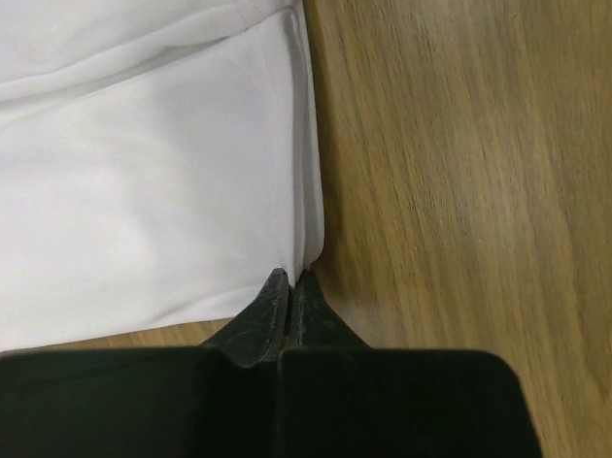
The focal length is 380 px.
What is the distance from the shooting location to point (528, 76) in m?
0.127

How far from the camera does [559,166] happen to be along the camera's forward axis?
133 millimetres

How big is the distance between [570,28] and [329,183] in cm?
9.4

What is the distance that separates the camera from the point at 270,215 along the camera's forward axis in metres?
0.155

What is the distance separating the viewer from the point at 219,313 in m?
0.170

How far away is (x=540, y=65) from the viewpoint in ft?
0.414

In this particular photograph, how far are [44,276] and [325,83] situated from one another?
0.159 meters

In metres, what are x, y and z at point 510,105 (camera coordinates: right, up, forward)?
(0.071, 0.043, 0.131)

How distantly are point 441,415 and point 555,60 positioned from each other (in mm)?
139

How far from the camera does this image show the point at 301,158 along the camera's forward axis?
0.144 m

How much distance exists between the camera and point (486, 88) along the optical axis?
131 millimetres

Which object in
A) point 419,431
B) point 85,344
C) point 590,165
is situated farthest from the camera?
point 85,344

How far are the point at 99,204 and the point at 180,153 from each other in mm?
46

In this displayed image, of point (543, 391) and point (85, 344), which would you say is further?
point (85, 344)

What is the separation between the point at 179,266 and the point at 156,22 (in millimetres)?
97

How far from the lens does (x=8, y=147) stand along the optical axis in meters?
0.169

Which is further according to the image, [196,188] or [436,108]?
[196,188]

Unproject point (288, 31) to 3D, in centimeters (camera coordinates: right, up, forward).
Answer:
(-0.6, 6.9, 13.4)

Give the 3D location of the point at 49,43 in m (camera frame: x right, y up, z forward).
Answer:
(-0.103, 0.074, 0.153)

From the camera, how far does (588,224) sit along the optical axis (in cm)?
13.5

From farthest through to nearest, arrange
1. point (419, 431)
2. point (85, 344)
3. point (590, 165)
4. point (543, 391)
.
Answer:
1. point (85, 344)
2. point (543, 391)
3. point (590, 165)
4. point (419, 431)

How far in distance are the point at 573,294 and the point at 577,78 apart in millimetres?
78

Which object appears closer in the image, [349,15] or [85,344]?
[349,15]
